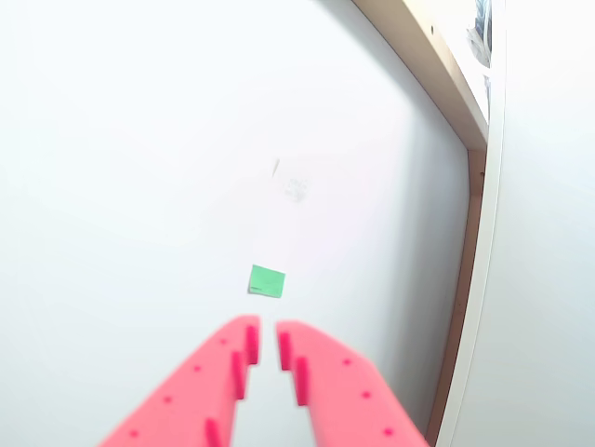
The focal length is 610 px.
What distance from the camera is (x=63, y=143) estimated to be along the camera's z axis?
230 millimetres

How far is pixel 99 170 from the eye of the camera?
24.4 centimetres

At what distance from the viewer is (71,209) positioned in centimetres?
23.3

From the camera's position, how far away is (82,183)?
0.237 meters

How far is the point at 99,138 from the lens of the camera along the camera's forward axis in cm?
24.4

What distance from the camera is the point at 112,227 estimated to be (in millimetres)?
251

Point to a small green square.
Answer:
[267, 281]

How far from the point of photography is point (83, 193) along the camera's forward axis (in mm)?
238
